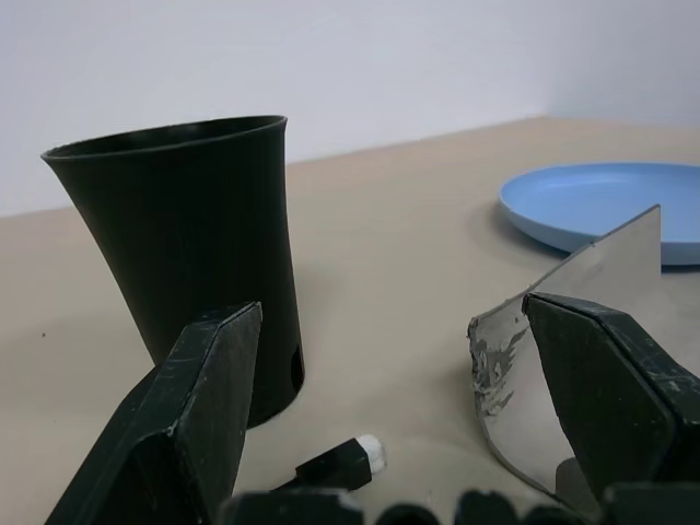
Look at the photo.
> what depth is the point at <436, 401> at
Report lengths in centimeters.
18 centimetres
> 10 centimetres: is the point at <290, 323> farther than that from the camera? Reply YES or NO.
YES
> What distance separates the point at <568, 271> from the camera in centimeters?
16 centimetres
